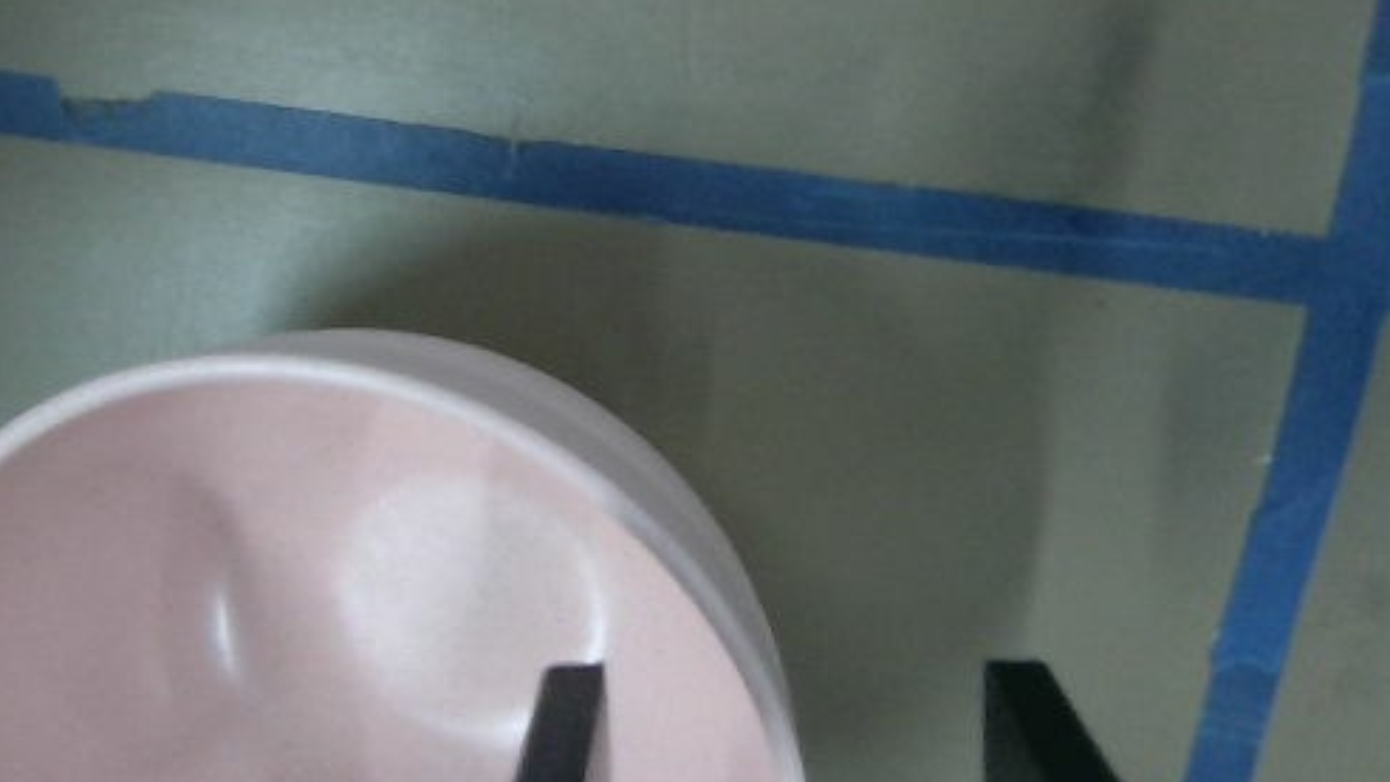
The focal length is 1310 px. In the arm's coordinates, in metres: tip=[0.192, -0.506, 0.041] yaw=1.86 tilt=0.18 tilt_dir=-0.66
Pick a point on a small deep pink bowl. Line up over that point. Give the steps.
Small deep pink bowl: pixel (230, 616)
Spot straight below the gripper: (795, 741)
Gap right in the image ≈ -0.090 m
Gap up in the image ≈ -0.004 m
Image right, in the arm's axes = (cos(yaw), sin(yaw)) = (cos(1.86), sin(1.86)) = (-0.285, 0.958)
Image up, in the arm's axes = (-sin(yaw), cos(yaw)) = (-0.958, -0.285)
Move = gap right × image right + gap up × image up = -0.090 × (-0.285, 0.958) + (-0.004) × (-0.958, -0.285) = (0.029, -0.085) m
Target = tip + move = (0.192, -0.506) + (0.029, -0.085) = (0.221, -0.591) m
Length of the move = √(0.029² + (-0.085)²) = 0.090 m
Lined up already (within 0.02 m)? 0.090 ≥ 0.02, so no
